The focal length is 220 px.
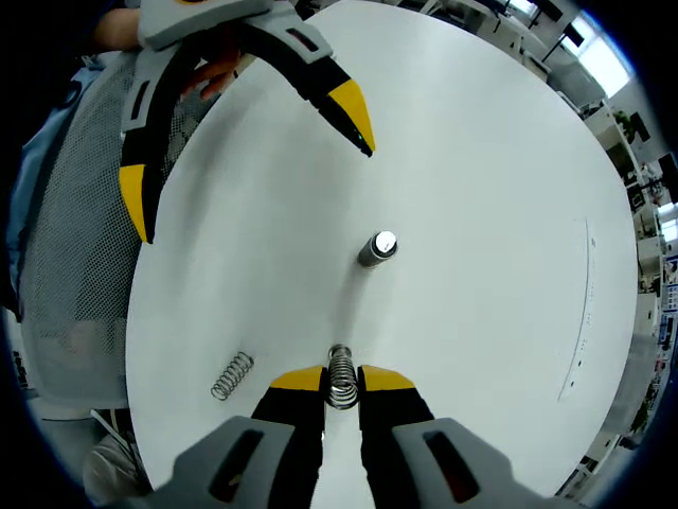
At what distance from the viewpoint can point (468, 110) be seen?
0.662 feet

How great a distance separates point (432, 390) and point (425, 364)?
2.9 cm

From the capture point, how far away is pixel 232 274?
16.7cm

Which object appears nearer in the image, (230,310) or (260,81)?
(230,310)

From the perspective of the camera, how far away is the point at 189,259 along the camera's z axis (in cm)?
16.7

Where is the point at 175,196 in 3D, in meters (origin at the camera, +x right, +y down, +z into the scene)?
(-0.171, -0.067, 0.172)

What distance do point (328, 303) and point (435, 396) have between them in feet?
0.423

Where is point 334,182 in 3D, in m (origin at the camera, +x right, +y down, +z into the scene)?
(-0.008, -0.067, 0.180)

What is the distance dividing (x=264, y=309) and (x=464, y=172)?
22.5cm

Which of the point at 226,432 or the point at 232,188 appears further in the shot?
the point at 232,188

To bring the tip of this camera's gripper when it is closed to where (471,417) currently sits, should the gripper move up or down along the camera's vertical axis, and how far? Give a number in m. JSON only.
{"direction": "down", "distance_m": 0.096}

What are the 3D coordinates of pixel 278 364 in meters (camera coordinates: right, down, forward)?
(-0.052, 0.081, 0.161)

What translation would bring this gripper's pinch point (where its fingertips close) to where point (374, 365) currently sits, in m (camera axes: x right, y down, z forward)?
(0.021, 0.020, 0.038)

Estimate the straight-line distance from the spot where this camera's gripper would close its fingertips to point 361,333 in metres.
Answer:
0.043

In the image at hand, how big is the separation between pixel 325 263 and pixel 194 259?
0.119 meters

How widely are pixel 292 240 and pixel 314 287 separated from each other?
0.135 feet

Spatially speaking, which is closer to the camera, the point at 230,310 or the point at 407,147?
the point at 230,310

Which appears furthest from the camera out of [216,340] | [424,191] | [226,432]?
[424,191]

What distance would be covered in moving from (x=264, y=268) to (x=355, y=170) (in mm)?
113

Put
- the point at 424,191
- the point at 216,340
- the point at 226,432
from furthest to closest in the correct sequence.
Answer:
the point at 424,191
the point at 216,340
the point at 226,432

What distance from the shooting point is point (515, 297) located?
0.577 ft

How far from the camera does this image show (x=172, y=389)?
14.9cm

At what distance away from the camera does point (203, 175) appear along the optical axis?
0.176 m

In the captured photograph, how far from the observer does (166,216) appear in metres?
0.170

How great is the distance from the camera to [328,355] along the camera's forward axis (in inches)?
6.40

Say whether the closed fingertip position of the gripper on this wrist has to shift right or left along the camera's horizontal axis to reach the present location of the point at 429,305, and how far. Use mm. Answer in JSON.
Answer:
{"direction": "right", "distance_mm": 67}

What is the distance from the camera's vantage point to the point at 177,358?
155 millimetres
